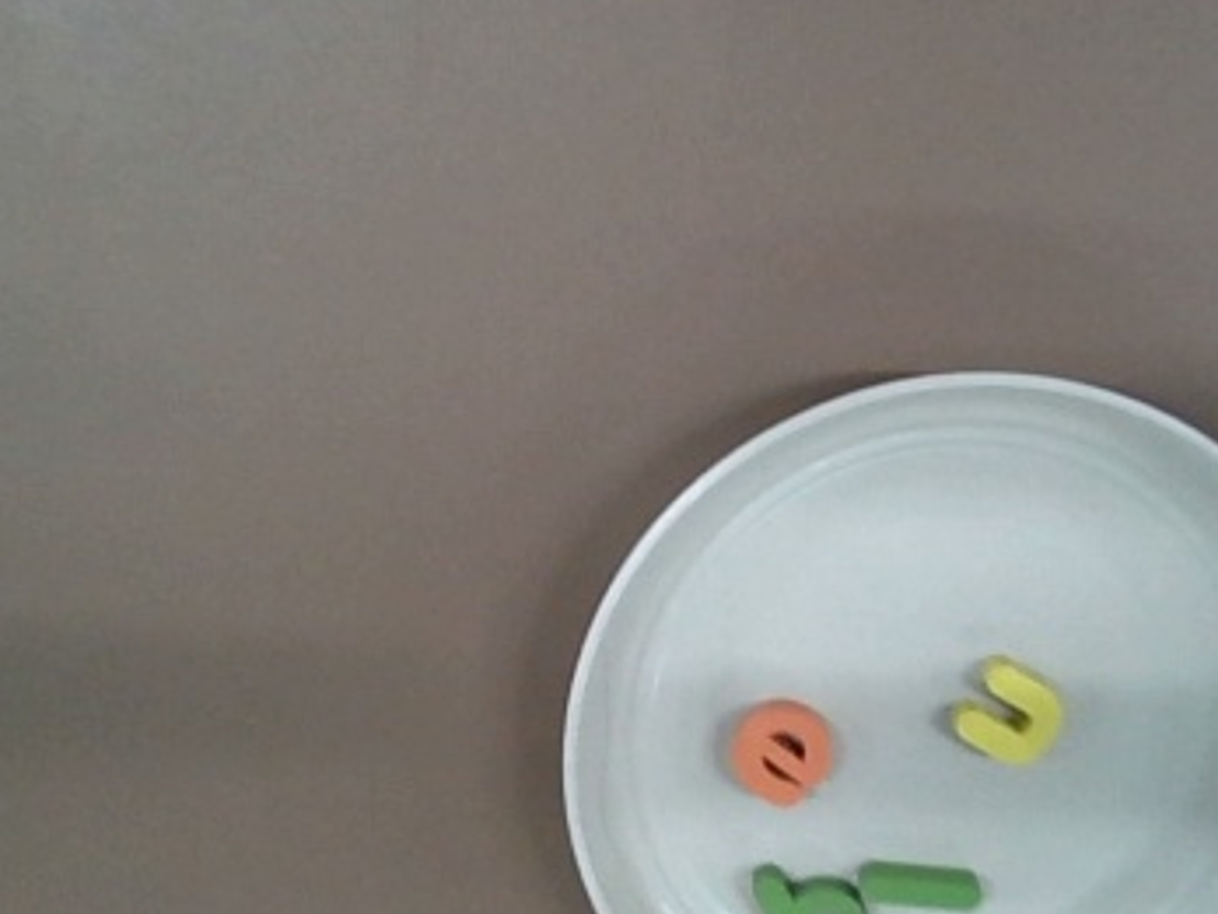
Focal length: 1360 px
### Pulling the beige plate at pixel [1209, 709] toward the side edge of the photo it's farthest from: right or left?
left

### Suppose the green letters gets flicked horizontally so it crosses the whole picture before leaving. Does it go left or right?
left

